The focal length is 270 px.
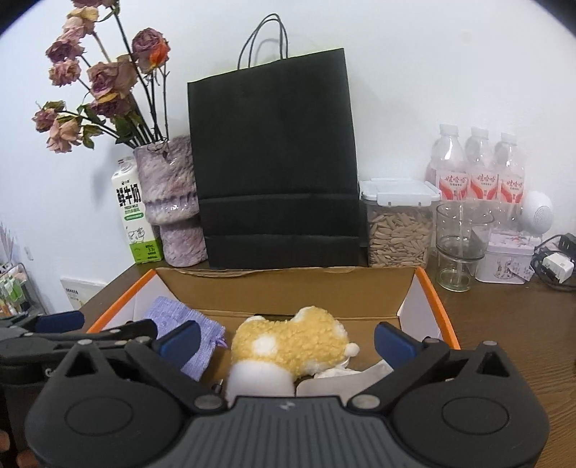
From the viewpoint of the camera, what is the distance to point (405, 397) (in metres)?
0.054

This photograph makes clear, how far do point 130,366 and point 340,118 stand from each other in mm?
339

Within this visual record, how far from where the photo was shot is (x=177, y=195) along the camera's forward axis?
42.5cm

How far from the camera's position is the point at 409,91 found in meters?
0.351

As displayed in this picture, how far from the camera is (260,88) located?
1.054 feet

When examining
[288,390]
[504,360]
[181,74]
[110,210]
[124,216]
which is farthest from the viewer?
[110,210]

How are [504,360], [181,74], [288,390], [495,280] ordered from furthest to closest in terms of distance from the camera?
[181,74]
[495,280]
[288,390]
[504,360]

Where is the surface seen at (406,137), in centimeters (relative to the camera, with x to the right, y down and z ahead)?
(20.1, -21.0, 39.3)

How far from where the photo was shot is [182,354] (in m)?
0.105

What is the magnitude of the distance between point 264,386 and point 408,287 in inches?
7.44

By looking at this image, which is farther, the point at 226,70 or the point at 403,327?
the point at 226,70

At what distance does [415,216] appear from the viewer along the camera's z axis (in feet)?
1.134

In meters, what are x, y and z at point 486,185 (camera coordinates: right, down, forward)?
(0.325, -0.124, 0.341)

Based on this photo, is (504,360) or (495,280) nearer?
(504,360)

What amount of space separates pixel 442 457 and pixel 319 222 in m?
0.362

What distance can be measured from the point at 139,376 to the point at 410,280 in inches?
10.69

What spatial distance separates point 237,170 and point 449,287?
359mm

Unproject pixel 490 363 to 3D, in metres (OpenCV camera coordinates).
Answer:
(0.069, 0.035, 0.067)

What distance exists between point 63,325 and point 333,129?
378 millimetres

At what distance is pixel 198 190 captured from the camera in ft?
1.350

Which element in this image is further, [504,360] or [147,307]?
[147,307]

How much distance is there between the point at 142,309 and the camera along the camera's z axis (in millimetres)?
289

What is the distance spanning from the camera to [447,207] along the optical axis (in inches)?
13.26
